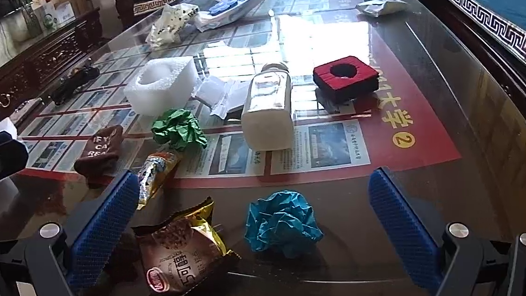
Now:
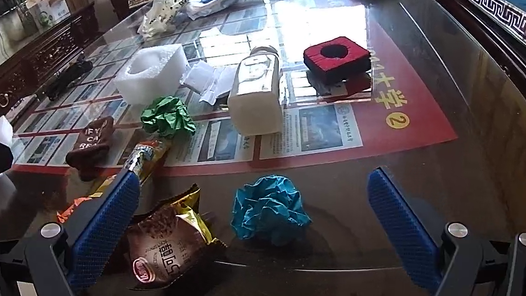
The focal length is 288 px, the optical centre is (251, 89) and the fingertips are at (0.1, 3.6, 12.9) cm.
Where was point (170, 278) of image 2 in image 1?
[185, 288]
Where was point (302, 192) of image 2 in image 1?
[314, 208]
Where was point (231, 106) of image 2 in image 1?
[244, 122]
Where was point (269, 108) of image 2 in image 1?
[281, 125]
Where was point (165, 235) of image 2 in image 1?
[179, 246]
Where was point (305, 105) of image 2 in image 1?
[314, 122]
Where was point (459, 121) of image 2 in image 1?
[462, 141]
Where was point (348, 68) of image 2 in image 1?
[356, 88]
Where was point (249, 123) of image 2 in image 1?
[262, 139]
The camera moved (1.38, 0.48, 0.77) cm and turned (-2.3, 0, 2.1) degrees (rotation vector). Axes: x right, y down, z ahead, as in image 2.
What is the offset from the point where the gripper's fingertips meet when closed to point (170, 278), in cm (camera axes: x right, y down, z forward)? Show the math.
Same point in image 1: (185, 288)
Lens distortion: too large to triangulate
Depth by eye: about 15.7 cm
Right of the camera: about -5.5 cm
Down from the camera: about 12.7 cm
From the fingertips = (right, down, depth) - fingertips = (-5.5, 12.7, 15.7) - (0.1, 3.6, 12.9) = (-5.6, 9.1, 2.8) cm
Between the fingers? no
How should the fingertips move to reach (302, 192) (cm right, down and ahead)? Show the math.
Same point in image 1: (314, 208)
Lens distortion: too large to triangulate
Depth by eye: about 22.6 cm
Right of the camera: about 4.2 cm
Down from the camera: about 8.6 cm
From the fingertips = (right, down, depth) - fingertips = (4.2, 8.6, 22.6) - (0.1, 3.6, 12.9) = (4.1, 5.0, 9.7) cm
Between the fingers? no
